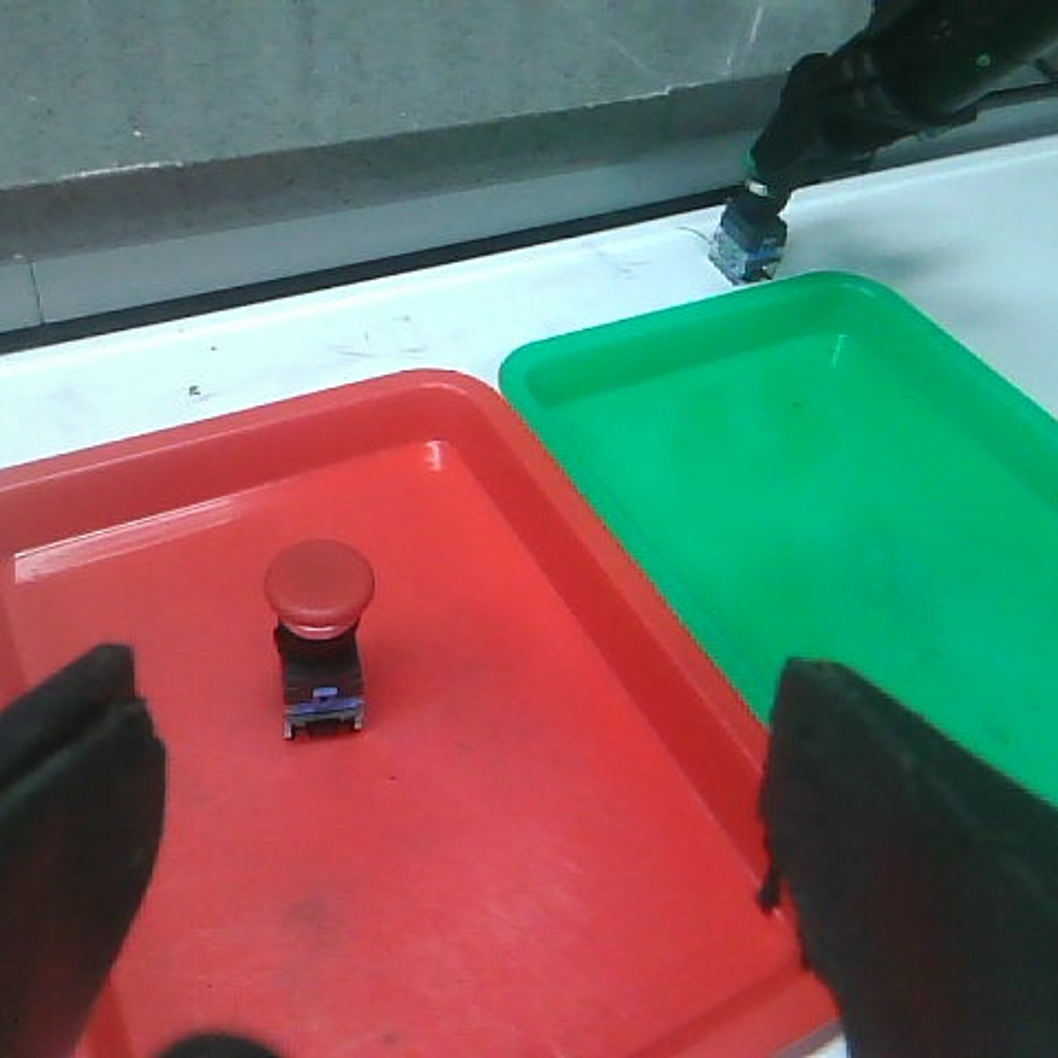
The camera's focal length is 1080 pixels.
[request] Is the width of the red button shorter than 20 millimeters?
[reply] No.
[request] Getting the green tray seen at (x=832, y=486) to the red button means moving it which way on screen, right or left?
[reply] Left.
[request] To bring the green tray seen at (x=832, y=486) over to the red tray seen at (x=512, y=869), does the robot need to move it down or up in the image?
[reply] Down.
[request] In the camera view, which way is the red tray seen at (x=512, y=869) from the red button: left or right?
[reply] Right.
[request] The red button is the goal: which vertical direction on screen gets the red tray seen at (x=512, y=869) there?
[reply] Up.
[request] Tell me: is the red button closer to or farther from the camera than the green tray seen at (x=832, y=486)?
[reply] Closer.
